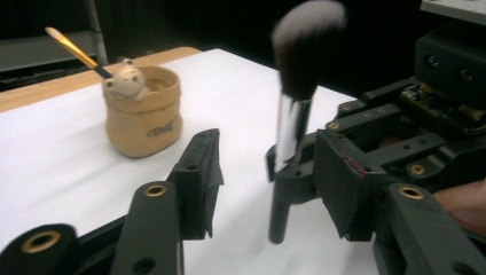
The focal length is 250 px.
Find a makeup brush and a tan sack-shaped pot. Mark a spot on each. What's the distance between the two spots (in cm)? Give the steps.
Makeup brush: pixel (61, 39), depth ~ 21.5 cm
Tan sack-shaped pot: pixel (143, 119), depth ~ 24.8 cm
Difference in the image plane ~ 9.1 cm
Depth difference = 24.8 - 21.5 = 3.3 cm
Distance = sqrt(difference in the image plane**2 + depth difference**2) = sqrt(9.1**2 + 3.3**2) = 9.7 cm
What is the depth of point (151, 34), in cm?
173.4
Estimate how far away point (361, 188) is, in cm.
7.0
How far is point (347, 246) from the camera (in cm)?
22.3
